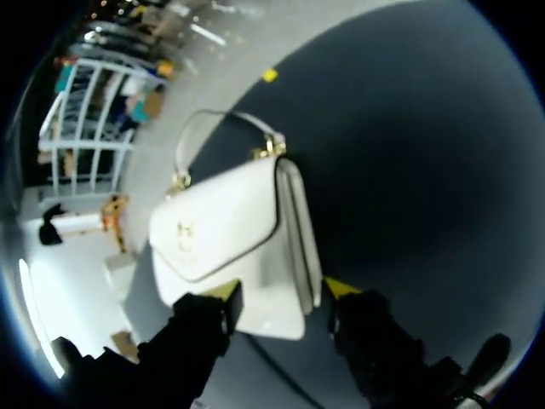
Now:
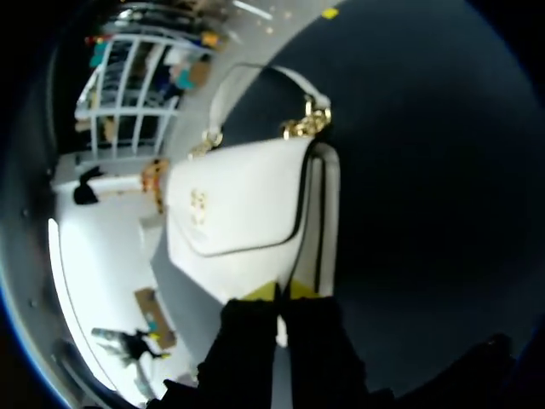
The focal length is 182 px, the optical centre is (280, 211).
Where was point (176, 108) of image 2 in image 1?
[131, 142]
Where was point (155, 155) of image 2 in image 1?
[113, 191]
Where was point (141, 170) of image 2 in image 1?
[101, 208]
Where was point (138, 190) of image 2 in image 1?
[99, 229]
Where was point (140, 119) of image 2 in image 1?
[97, 153]
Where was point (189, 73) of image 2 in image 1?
[144, 105]
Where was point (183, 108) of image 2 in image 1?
[138, 142]
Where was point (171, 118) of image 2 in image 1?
[127, 153]
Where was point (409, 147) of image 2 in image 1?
[328, 200]
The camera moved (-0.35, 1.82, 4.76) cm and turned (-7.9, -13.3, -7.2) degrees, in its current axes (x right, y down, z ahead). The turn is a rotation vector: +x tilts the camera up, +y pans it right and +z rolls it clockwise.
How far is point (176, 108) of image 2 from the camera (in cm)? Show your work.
In image 1: (131, 142)
Lens distortion: too large to triangulate
Depth ≈ 227.0 cm
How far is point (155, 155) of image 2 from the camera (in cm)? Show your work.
In image 1: (113, 191)
Lens distortion: too large to triangulate
Depth ≈ 289.9 cm
